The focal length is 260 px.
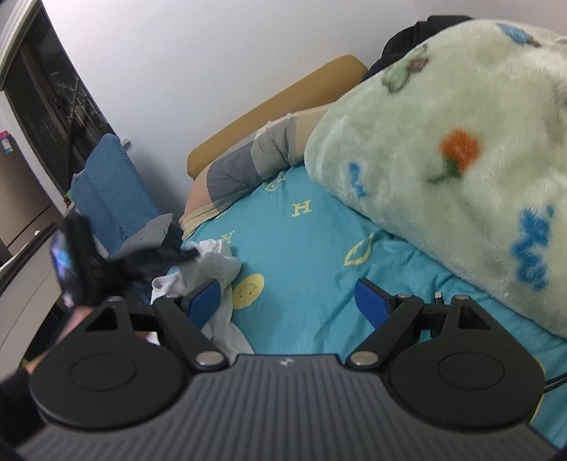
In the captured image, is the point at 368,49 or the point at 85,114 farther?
the point at 85,114

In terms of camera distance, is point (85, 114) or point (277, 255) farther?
point (85, 114)

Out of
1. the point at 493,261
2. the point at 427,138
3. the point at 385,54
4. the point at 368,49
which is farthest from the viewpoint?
the point at 368,49

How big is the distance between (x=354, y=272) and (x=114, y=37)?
1438 mm

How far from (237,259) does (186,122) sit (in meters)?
0.905

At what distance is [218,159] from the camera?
0.832 meters

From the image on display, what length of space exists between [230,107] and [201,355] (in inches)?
45.24

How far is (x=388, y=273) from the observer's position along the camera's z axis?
0.307m

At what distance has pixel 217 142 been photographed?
102.4 cm

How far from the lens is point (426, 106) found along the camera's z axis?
0.209 meters

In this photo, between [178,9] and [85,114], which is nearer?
[178,9]

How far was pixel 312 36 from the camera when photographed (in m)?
0.875

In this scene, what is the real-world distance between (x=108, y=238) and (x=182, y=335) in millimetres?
1683

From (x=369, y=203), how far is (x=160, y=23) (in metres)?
1.207

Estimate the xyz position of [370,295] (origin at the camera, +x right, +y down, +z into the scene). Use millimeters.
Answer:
(38, 35, 116)

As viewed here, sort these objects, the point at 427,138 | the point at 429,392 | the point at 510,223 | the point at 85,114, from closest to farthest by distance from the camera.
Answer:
the point at 429,392 → the point at 510,223 → the point at 427,138 → the point at 85,114

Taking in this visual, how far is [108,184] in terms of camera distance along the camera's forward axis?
42.82 inches

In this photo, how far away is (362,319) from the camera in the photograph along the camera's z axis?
26.5 centimetres

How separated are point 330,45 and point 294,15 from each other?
0.195 metres

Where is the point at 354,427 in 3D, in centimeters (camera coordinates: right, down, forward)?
(1.2, 3.7, 3.6)

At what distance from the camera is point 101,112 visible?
42.22 inches

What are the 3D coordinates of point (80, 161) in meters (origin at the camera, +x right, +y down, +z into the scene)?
(-1.372, -0.390, 1.311)

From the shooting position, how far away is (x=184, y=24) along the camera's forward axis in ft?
2.774
